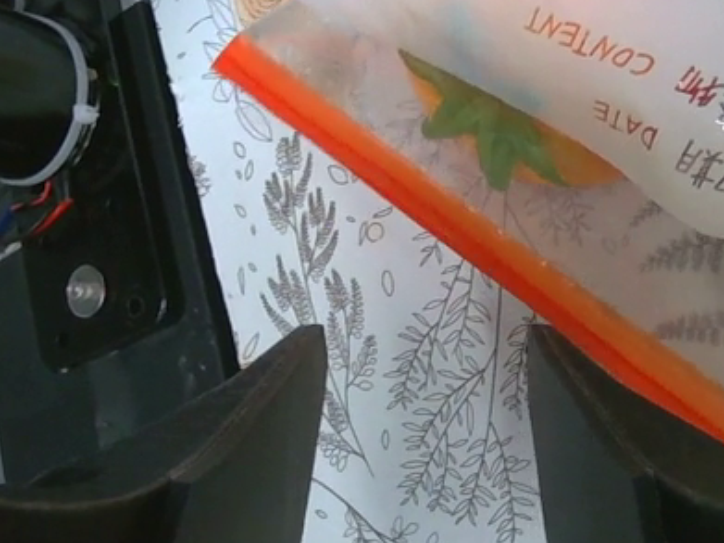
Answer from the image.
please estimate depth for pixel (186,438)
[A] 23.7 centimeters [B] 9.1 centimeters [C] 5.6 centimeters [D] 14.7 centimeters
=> B
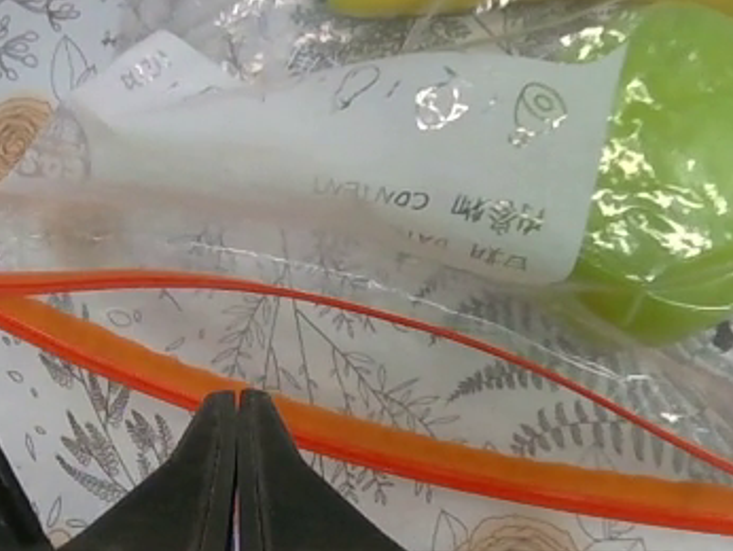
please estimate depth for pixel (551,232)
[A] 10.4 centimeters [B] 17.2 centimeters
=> B
